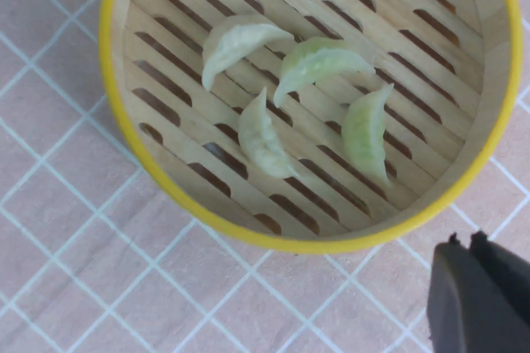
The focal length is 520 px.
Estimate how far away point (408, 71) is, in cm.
30.8
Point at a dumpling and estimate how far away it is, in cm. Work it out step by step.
Position in the image: (364, 125)
Endpoints: (341, 132), (383, 134)
Span in pixels = √((383 − 341)² + (134 − 132)²) = 42 px
Real span ≈ 2.3 cm
Depth = focal length × real span ÷ span in pixels = 520 × 2.3 ÷ 42 = 28.5 cm
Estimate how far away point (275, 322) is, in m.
0.33
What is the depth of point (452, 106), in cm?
29.9
